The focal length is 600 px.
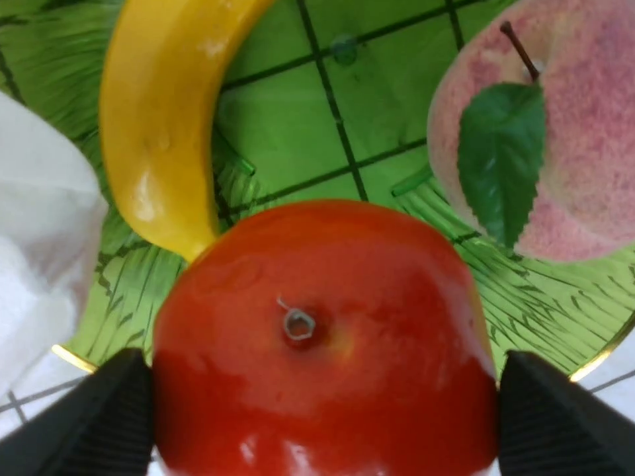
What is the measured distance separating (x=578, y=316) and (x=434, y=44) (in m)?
0.101

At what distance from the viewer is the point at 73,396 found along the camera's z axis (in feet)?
0.311

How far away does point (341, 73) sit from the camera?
19.7 centimetres

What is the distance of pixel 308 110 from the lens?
19.8cm

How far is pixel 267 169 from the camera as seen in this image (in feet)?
0.656

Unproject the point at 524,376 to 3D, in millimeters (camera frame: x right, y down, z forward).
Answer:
(36, 24, 104)

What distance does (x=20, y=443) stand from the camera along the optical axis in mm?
81

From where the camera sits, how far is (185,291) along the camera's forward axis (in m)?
0.106

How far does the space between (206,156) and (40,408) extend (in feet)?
0.367

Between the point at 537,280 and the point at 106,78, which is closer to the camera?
the point at 106,78

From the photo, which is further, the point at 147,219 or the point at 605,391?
the point at 605,391

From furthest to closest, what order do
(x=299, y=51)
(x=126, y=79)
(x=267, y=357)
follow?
(x=299, y=51)
(x=126, y=79)
(x=267, y=357)

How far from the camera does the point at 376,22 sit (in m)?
0.195

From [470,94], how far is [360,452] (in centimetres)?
9.5

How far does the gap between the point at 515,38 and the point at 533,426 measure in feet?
0.293

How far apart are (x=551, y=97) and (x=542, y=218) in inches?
1.15

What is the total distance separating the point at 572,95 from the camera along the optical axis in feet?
0.456

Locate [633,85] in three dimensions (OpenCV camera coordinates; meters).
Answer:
(0.072, -0.035, 0.138)

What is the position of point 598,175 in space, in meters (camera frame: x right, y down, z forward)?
(0.067, -0.015, 0.144)

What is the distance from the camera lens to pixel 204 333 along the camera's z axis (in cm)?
9.9

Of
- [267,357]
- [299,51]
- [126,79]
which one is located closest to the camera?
[267,357]

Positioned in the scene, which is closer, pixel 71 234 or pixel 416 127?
pixel 71 234

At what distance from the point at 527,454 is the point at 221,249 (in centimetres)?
6.4
